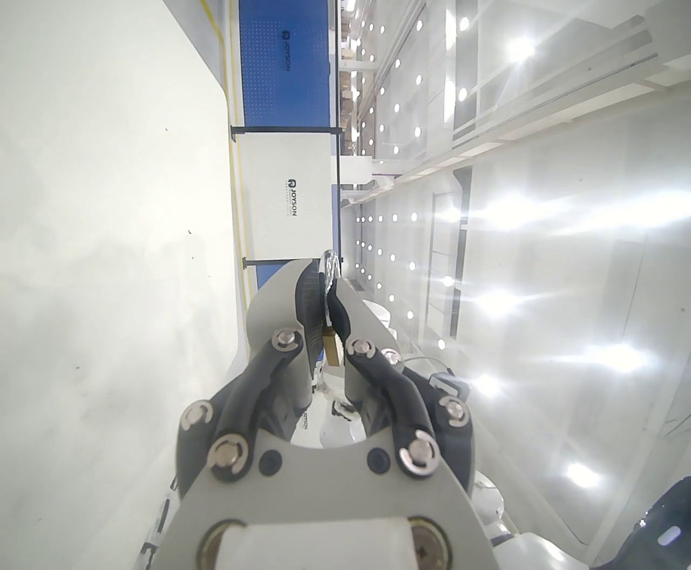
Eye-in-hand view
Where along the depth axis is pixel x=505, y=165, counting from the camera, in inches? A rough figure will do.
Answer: 136in
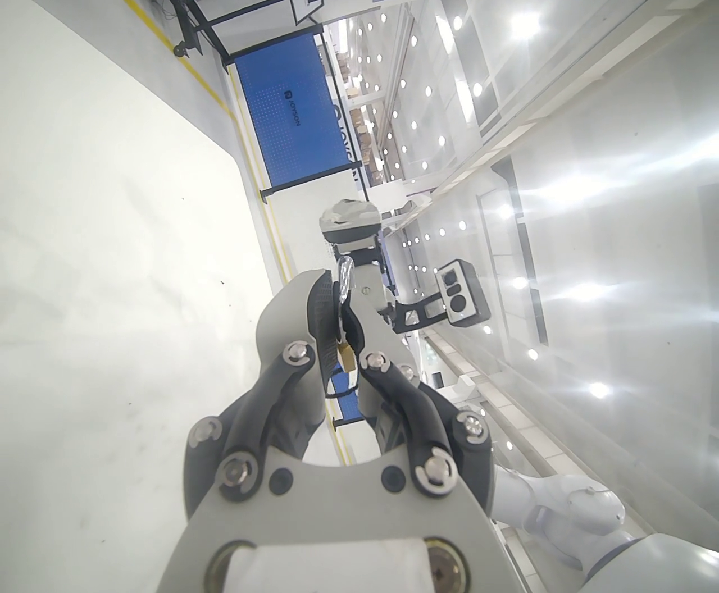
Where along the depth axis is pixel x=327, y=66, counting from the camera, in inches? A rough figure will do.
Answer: 115in
